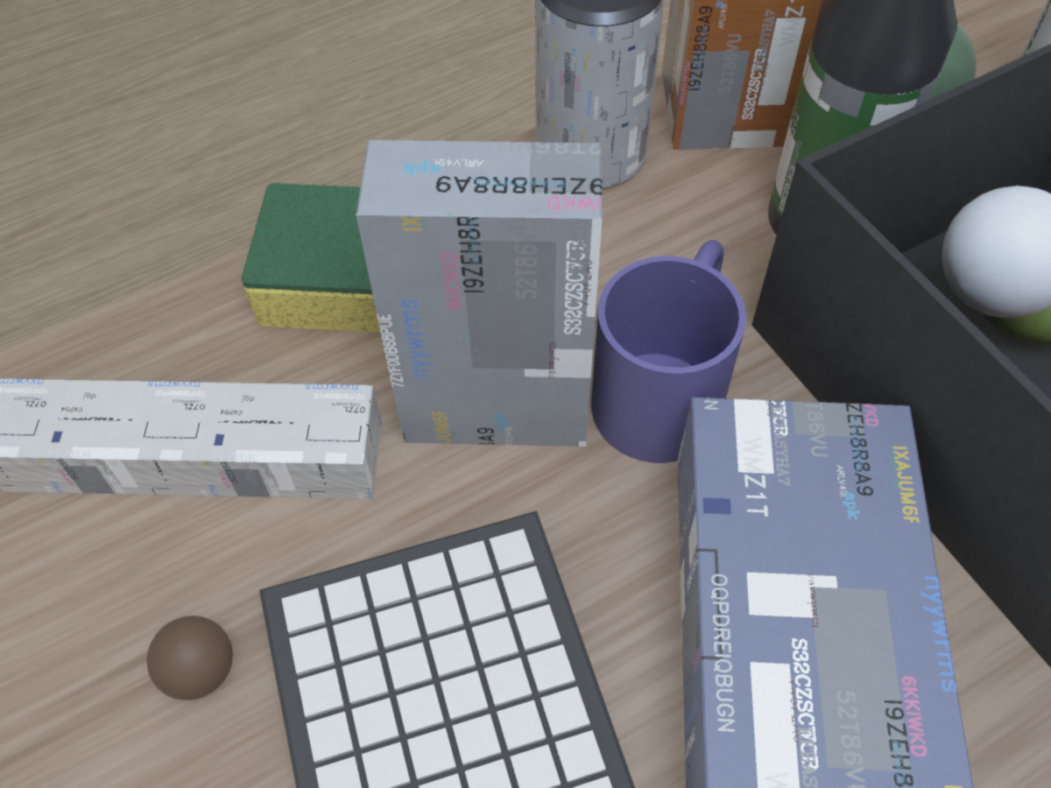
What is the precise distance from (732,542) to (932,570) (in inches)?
3.12

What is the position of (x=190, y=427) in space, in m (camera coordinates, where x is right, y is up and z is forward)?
(-0.155, -0.016, 0.496)

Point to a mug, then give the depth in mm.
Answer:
(665,333), 538 mm

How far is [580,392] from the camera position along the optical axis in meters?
0.488

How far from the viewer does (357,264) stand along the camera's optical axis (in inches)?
21.41

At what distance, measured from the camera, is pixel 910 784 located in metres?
0.382

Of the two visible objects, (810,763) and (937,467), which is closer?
(810,763)

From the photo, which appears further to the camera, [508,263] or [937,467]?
[937,467]

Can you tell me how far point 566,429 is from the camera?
20.29 inches

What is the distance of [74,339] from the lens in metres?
0.569

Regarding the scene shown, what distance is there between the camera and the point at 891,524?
1.437 ft

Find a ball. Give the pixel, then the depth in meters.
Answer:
(189, 657), 0.439 meters

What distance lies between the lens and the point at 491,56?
1.820 m

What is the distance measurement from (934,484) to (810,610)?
107 millimetres

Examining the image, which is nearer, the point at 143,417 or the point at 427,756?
the point at 427,756

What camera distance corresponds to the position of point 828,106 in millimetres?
513

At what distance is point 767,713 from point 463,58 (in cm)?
159.2

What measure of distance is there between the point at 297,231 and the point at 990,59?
451 mm

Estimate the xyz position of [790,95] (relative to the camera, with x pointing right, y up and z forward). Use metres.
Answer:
(0.150, 0.169, 0.607)
